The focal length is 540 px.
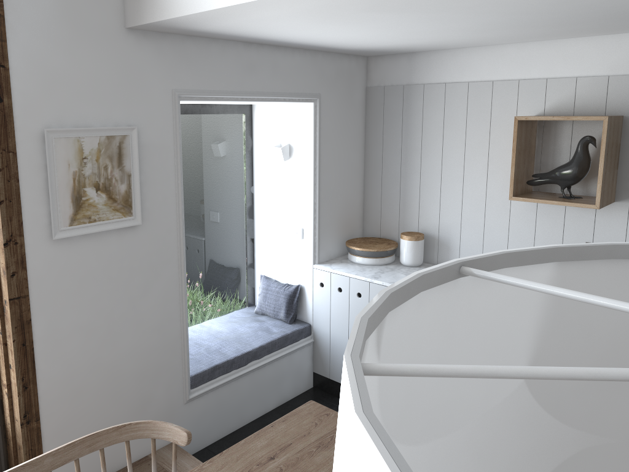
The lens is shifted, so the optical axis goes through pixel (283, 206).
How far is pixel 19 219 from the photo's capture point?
7.33 ft

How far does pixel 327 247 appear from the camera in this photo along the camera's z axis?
376 cm

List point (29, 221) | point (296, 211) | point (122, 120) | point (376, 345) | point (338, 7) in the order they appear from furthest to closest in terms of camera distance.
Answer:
point (296, 211), point (122, 120), point (29, 221), point (338, 7), point (376, 345)

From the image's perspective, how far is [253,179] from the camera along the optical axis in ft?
13.1

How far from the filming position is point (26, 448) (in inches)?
93.2

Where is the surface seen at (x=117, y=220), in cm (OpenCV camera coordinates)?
(-78, 7, 254)

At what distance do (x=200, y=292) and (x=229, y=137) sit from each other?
1092mm

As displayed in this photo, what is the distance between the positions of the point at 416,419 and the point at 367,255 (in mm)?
3325

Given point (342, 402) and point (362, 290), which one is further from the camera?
point (362, 290)

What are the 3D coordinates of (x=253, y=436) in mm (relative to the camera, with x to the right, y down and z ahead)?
(-93, 732, 1729)

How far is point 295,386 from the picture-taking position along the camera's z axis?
12.1 ft

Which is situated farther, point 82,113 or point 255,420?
point 255,420

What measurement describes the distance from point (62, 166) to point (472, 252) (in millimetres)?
2488

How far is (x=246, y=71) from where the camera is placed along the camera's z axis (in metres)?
3.04

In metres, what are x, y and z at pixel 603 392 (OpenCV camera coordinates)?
(0.24, 0.14, 0.40)

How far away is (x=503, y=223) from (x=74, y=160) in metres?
2.46

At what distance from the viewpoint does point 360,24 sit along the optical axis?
242cm

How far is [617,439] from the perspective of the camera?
1.33 feet

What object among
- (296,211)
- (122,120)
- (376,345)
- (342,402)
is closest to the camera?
(342,402)

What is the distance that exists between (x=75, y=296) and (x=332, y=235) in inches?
72.9

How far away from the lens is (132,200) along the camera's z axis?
2.59m

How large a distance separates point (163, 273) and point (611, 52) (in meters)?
2.58

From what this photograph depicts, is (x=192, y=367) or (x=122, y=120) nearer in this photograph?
(x=122, y=120)
